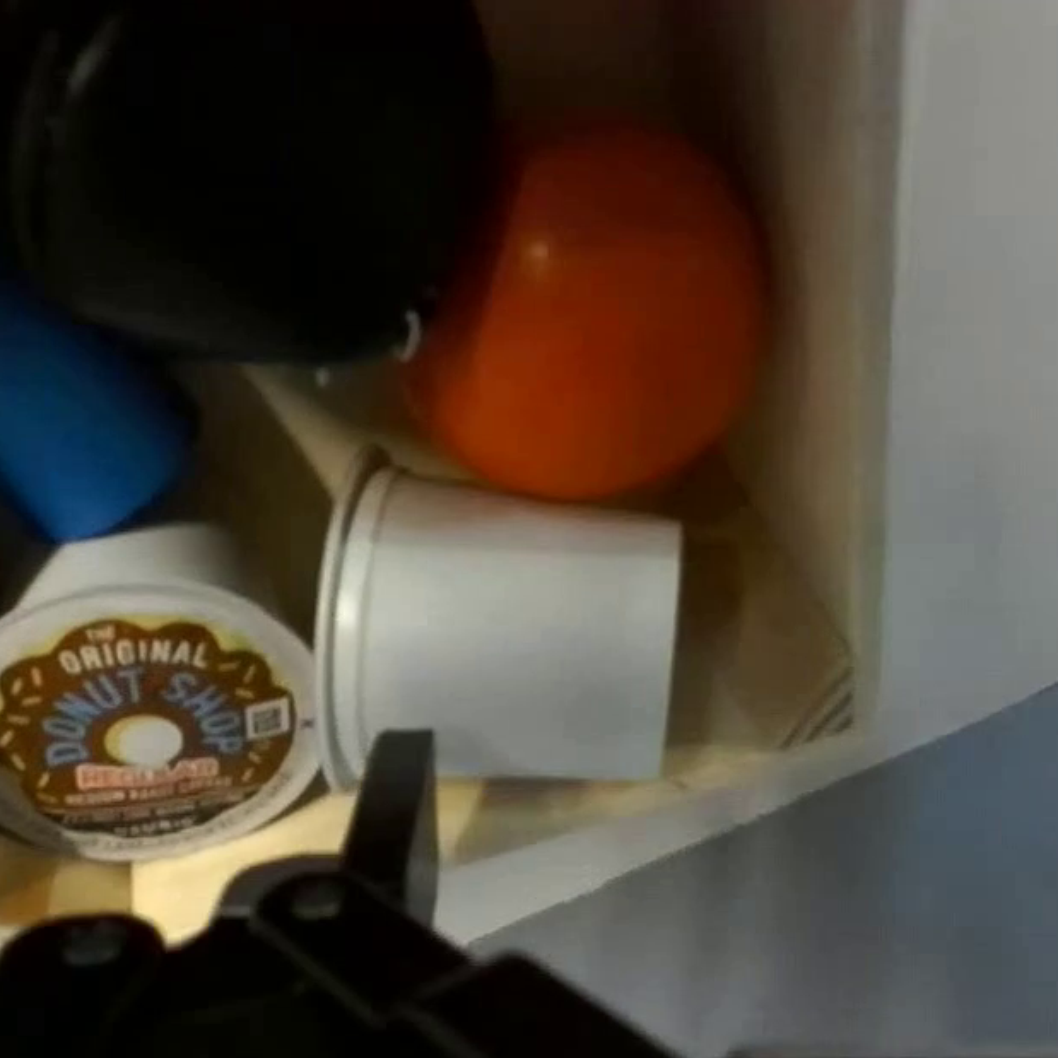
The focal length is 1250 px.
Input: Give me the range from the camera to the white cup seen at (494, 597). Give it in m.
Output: approx. 0.166 metres
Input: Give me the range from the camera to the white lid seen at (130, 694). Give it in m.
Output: approx. 0.165 metres
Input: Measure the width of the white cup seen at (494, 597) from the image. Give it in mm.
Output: approx. 47 millimetres
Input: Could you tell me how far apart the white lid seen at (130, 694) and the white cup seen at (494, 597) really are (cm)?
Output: approx. 5.0 centimetres
